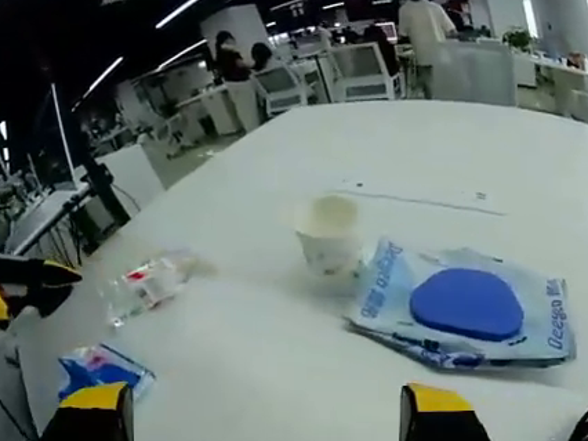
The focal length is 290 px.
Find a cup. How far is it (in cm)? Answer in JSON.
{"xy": [325, 226], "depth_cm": 29.5}
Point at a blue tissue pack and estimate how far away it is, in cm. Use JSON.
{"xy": [460, 308], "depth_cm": 20.9}
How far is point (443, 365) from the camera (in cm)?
18.9
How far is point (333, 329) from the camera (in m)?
0.267
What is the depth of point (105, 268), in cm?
53.0
